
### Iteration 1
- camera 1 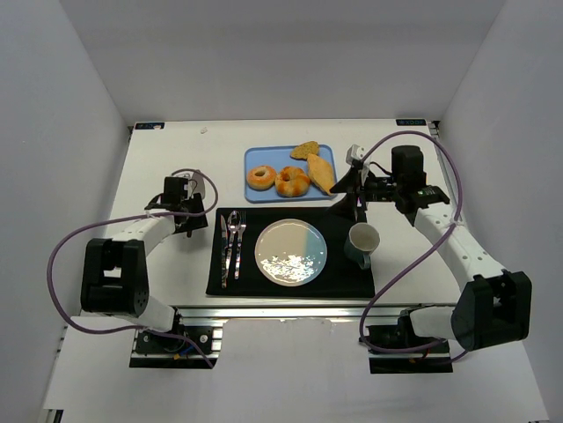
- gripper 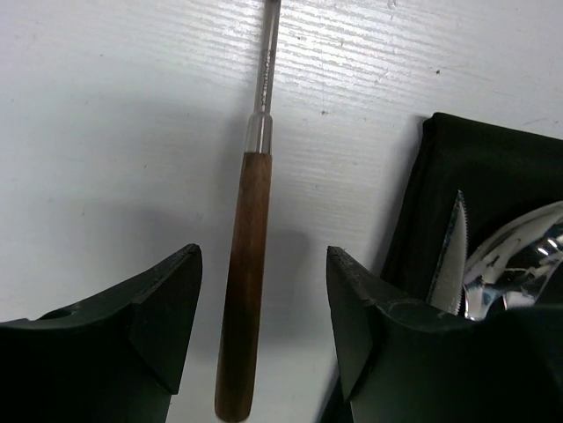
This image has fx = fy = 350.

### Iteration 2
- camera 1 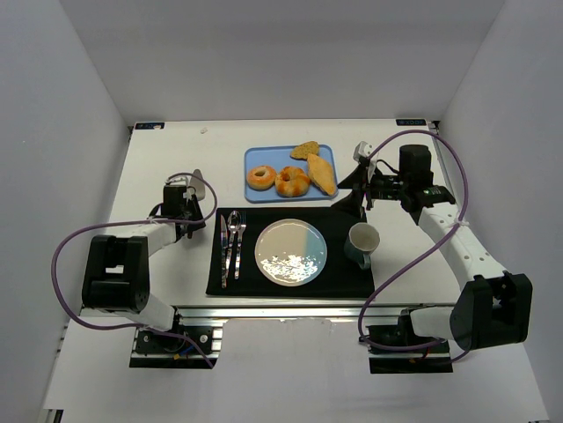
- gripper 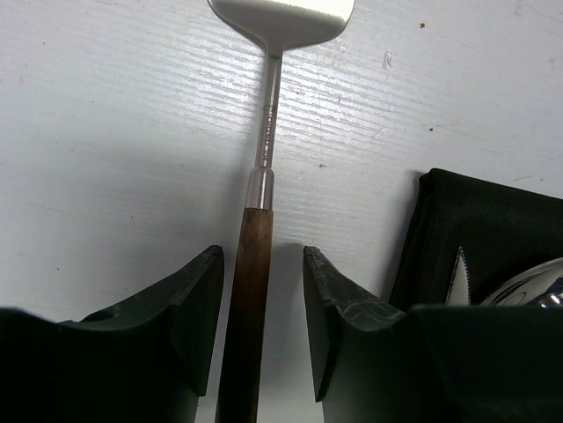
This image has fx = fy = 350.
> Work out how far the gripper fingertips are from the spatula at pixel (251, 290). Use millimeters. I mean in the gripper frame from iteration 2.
~34 millimetres.
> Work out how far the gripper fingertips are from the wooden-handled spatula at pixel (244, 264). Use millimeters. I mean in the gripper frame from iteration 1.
~25 millimetres.
